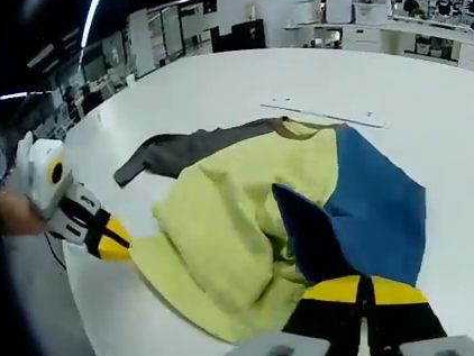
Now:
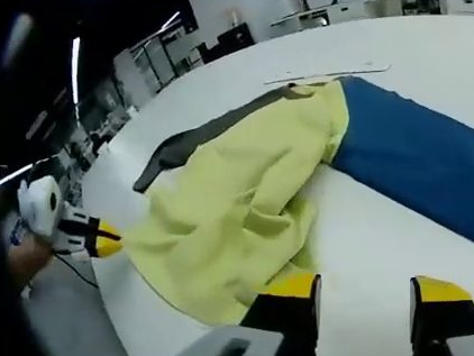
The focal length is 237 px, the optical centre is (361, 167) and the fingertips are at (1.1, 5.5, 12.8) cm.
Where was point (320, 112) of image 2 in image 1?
[310, 162]
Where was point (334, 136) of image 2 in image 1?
[321, 193]
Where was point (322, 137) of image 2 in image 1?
[309, 191]
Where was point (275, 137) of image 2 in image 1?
[263, 177]
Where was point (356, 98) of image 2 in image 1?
[348, 156]
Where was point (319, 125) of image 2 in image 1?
[307, 176]
